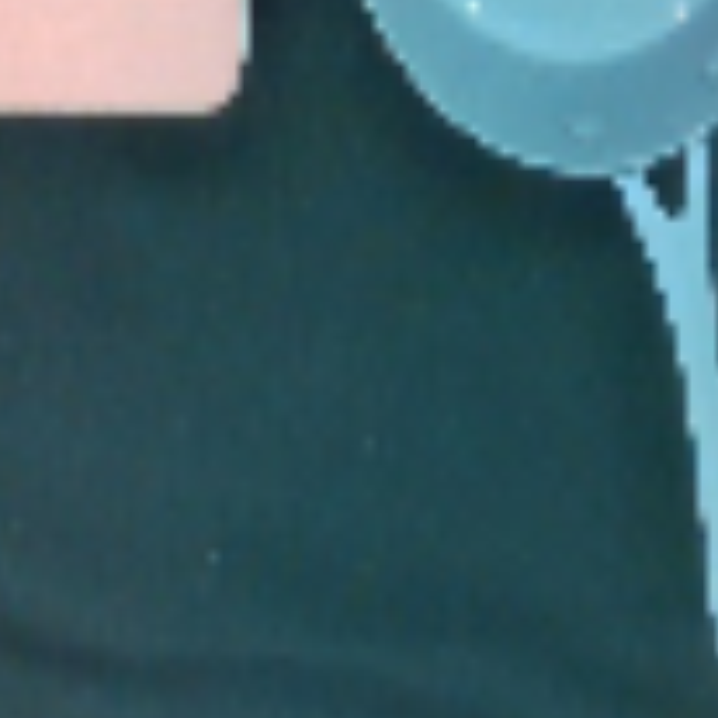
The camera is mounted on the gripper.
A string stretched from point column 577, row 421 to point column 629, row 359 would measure 1.9 cm.
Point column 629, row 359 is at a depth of 32.8 cm.
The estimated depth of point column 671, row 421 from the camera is 33.4 cm.
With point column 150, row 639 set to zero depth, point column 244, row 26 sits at -6.6 cm.
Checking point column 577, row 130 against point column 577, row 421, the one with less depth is point column 577, row 130.
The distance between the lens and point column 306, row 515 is 34.4 cm.
